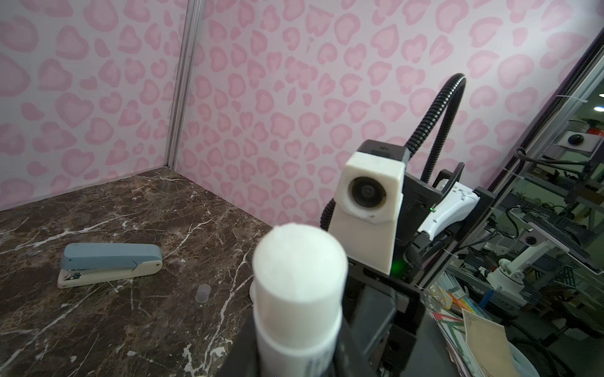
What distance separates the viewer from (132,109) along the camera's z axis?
24.86 inches

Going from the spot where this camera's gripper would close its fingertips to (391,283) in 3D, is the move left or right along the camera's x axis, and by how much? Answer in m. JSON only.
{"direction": "right", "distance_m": 0.066}

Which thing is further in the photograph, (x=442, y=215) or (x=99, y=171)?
(x=99, y=171)

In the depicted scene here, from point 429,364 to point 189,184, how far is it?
0.81m

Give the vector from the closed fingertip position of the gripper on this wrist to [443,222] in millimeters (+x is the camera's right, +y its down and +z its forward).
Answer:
(224, -3, 222)

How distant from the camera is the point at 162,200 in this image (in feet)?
2.10

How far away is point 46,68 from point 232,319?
2.017 feet

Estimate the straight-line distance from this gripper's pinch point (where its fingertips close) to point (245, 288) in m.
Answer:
0.46

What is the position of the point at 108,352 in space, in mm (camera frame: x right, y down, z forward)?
(-281, 233, 319)

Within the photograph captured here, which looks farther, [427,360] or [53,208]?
[53,208]

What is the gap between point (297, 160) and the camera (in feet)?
2.42

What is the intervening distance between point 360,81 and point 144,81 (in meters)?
0.64

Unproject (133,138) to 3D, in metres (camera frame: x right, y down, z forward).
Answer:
(-0.510, -0.147, 0.671)

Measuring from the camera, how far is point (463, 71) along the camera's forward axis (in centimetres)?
55.6

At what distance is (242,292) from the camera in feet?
1.62

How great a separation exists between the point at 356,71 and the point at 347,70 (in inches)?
1.01

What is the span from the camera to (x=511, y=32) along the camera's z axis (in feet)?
1.68

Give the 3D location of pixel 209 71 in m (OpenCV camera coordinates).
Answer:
(-0.292, -0.374, 0.726)

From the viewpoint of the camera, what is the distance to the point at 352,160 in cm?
12.8

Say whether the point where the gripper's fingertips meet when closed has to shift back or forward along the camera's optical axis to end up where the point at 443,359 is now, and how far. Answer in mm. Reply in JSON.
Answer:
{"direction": "back", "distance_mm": 29}

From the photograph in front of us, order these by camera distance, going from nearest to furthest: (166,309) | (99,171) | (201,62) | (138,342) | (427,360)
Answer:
1. (427,360)
2. (138,342)
3. (166,309)
4. (99,171)
5. (201,62)

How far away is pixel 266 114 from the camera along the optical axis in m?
0.72

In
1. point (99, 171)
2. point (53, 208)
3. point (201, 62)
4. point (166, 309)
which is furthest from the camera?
point (201, 62)

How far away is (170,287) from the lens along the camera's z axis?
17.17 inches

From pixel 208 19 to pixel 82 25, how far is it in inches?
13.32

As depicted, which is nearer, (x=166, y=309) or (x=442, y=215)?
(x=442, y=215)

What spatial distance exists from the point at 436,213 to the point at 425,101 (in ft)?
1.35
